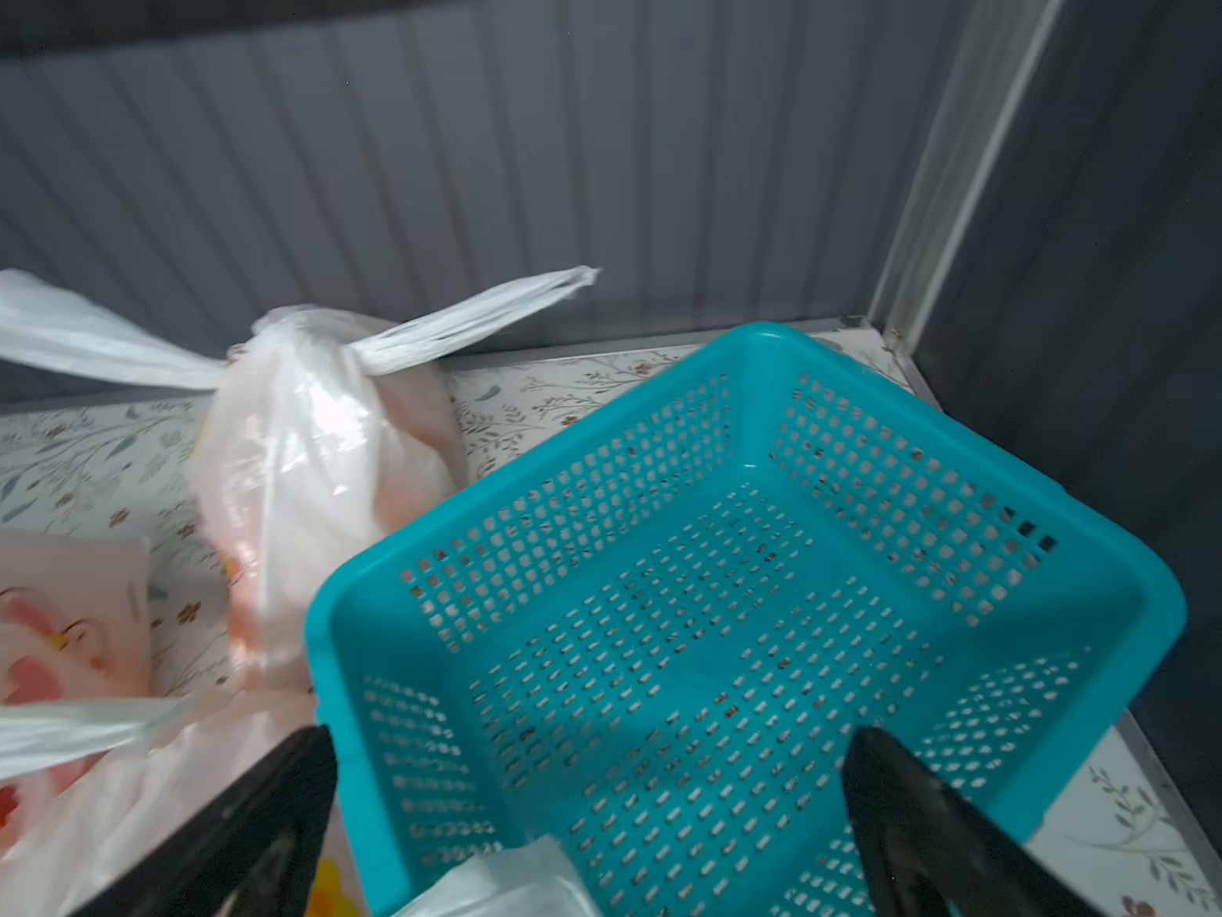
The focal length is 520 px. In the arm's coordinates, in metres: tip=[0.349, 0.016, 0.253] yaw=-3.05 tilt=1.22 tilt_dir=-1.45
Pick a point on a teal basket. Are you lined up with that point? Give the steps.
Teal basket: pixel (766, 562)
Spot straight below the gripper: (632, 905)
Offset right in the image ≈ 0.102 m
Offset up in the image ≈ 0.177 m
Image right, in the arm's axes = (cos(yaw), sin(yaw)) = (cos(-3.05), sin(-3.05)) = (-0.996, -0.091)
Image up, in the arm's axes = (-sin(yaw), cos(yaw)) = (0.091, -0.996)
Move = offset right · image right + offset up · image up = 0.102 · (-0.996, -0.091) + 0.177 · (0.091, -0.996) = (-0.085, -0.186) m
Goal = tip + move = (0.349, 0.016) + (-0.085, -0.186) = (0.264, -0.170) m
Length of the move = √((-0.085)² + (-0.186)²) = 0.205 m
Lined up (within 0.02 m)? 0.205 ≥ 0.02, so no
